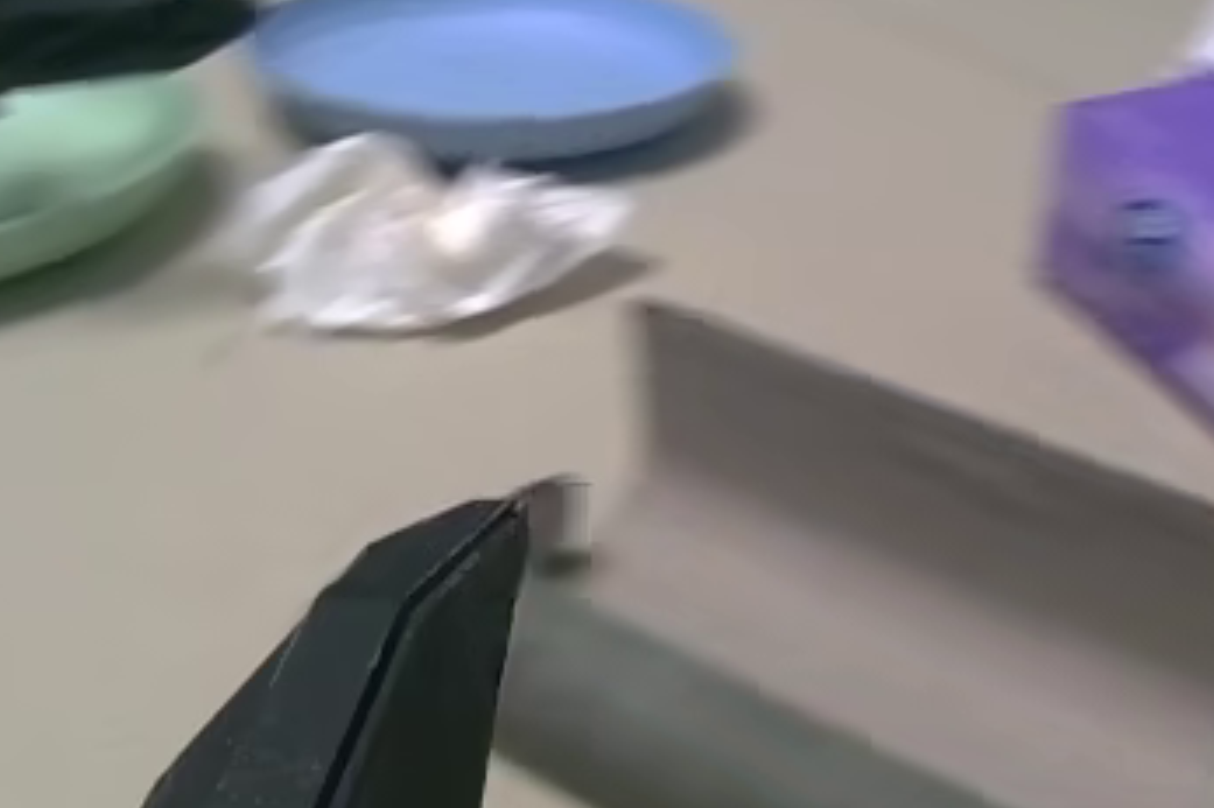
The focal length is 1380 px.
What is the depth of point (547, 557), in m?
0.29
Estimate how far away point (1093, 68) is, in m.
0.65
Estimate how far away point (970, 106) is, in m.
0.58
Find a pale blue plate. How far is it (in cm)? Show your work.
Pixel: (484, 64)
Opposite edges: (260, 68), (729, 68)
Size in the image = 729 - 260 = 469 px
Actual size ≈ 17.8 cm
Depth = focal length × actual size / size in the image = 1380 × 17.8 / 469 = 52.4 cm
